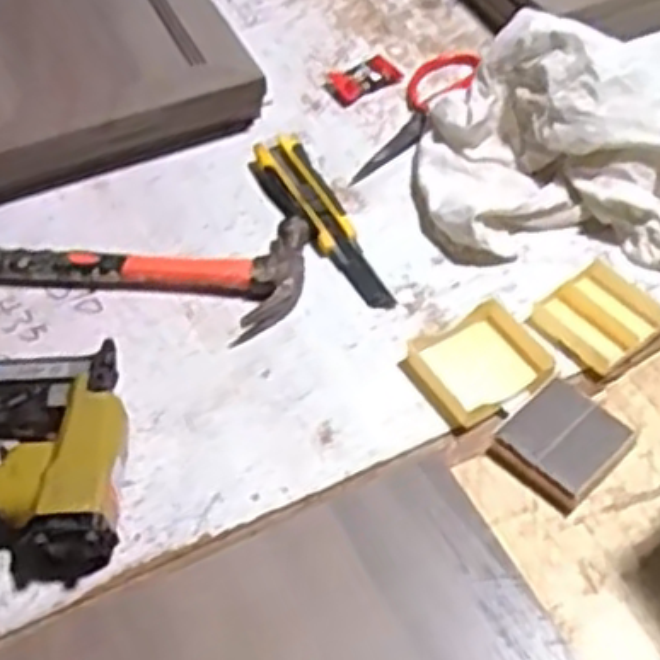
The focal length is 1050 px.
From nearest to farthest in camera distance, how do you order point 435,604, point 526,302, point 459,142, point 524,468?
point 435,604
point 524,468
point 526,302
point 459,142

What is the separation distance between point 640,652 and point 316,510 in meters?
0.198

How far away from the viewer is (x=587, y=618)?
0.591 meters

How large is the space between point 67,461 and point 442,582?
0.225 m

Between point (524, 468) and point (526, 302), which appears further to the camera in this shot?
point (526, 302)

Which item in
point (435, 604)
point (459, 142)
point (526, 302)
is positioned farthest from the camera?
point (459, 142)

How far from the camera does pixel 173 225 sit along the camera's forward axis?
0.789m

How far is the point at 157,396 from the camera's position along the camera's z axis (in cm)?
68.7

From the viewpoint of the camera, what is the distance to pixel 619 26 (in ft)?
3.039

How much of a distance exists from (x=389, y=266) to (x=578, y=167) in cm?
16.7

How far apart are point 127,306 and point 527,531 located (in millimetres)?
313

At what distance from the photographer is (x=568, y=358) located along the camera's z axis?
705 mm

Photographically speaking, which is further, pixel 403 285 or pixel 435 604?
pixel 403 285

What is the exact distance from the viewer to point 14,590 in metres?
0.605

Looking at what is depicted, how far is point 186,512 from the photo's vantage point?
0.636 metres

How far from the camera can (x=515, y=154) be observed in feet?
2.684

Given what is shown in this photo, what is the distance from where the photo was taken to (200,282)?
73.5 centimetres

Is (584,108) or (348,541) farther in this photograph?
(584,108)

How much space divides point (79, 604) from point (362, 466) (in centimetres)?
18.2

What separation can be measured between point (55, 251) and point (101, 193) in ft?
0.293

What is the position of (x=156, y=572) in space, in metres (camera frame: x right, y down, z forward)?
(-0.099, 0.138, 0.612)

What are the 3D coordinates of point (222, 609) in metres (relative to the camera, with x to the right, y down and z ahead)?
(-0.058, 0.152, 0.585)

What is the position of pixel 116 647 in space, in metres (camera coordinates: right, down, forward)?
(-0.115, 0.171, 0.583)
